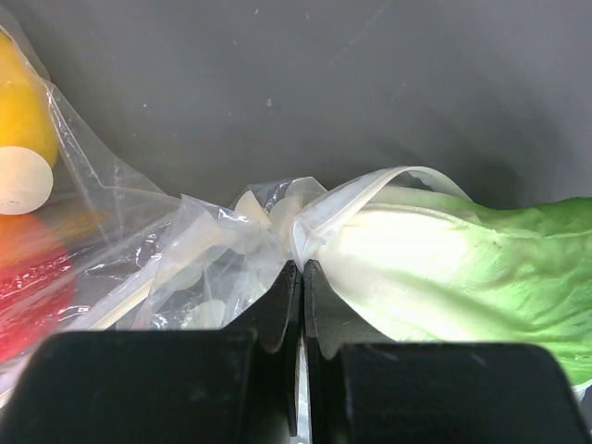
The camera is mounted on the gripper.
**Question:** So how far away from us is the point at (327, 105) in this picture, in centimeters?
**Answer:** around 20 cm

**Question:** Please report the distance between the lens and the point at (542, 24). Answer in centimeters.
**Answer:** around 20 cm

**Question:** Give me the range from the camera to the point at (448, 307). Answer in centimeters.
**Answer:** around 14 cm

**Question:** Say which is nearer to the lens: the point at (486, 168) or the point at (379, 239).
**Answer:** the point at (379, 239)

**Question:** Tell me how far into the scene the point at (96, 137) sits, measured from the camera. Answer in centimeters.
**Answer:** around 19 cm

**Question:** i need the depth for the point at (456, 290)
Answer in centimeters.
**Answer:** around 15 cm

